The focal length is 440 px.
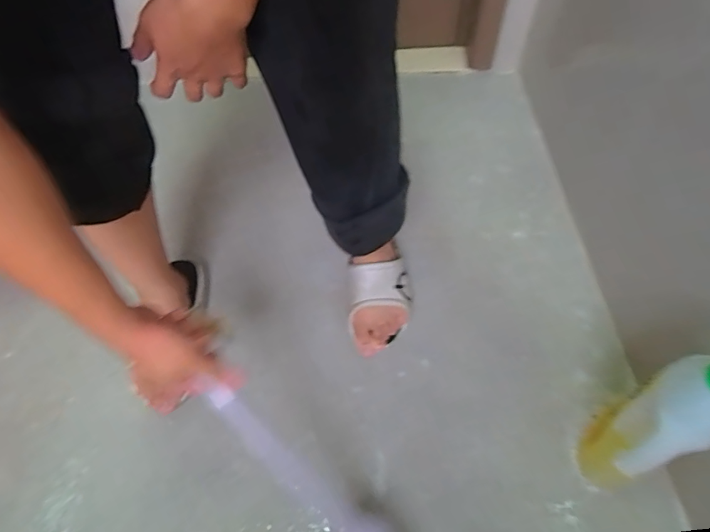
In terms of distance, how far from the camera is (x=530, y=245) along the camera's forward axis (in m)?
0.95

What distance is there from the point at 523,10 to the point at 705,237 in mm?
750

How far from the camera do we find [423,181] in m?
1.03

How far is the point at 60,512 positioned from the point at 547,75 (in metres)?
1.29

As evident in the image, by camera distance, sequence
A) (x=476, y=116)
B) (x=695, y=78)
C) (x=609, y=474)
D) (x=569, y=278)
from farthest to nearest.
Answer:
(x=476, y=116) > (x=569, y=278) > (x=609, y=474) > (x=695, y=78)

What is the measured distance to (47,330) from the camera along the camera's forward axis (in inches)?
31.14

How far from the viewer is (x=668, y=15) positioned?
0.62 metres

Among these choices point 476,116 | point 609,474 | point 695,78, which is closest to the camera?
point 695,78

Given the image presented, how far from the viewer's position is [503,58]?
1.23 m

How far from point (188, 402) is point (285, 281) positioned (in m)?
0.29

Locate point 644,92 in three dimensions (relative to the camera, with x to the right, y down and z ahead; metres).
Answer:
(0.469, -0.281, 0.722)

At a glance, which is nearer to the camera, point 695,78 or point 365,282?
point 695,78

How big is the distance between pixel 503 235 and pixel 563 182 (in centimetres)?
24.8

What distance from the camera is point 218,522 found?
2.127 feet

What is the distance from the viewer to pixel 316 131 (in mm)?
485

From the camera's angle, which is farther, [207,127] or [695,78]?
[207,127]

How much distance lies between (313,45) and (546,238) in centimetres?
71.3

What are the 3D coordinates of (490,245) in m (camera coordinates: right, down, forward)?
(0.292, -0.045, 0.955)

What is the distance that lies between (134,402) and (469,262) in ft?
2.23

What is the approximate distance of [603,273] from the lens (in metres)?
0.98

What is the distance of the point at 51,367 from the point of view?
76.9 cm

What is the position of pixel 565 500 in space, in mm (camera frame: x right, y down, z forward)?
(306, 341, 647)

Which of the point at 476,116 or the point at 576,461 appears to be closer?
the point at 576,461
